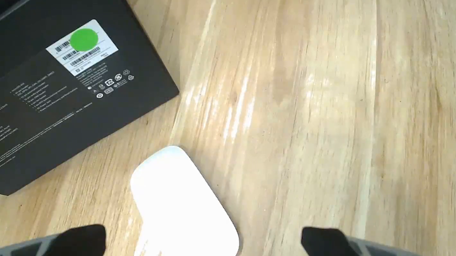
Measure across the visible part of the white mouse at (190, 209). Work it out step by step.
Physical size ≈ 6.6 cm
Edges: (149, 237), (214, 194)
Size in pixels = √((214 − 149)² + (237 − 194)²) = 78 px
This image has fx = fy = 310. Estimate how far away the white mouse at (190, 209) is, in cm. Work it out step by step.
Distance = focal length × physical size ÷ size in pixels = 310 × 6.6 ÷ 78 = 26.2 cm
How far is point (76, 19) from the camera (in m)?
0.19
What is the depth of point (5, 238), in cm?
29.4
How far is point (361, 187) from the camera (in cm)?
22.8
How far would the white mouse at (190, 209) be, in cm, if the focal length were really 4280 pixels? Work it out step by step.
Distance = focal length × physical size ÷ size in pixels = 4280 × 6.6 ÷ 78 = 362.2 cm
